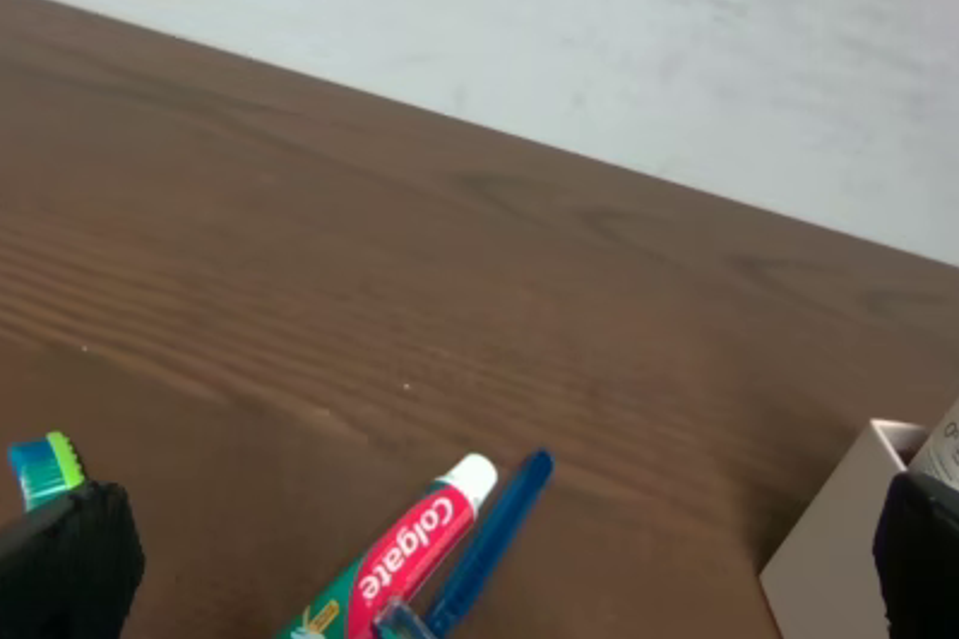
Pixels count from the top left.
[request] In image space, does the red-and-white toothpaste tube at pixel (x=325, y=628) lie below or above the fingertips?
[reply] Below
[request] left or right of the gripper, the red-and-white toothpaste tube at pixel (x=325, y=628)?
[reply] Left
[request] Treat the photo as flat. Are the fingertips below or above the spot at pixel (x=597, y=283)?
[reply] Below
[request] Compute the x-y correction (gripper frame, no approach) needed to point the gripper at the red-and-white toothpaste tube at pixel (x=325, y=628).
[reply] 4.9cm to the left and 13.7cm down
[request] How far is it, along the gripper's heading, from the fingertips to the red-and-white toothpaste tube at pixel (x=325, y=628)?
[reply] About 8.9cm
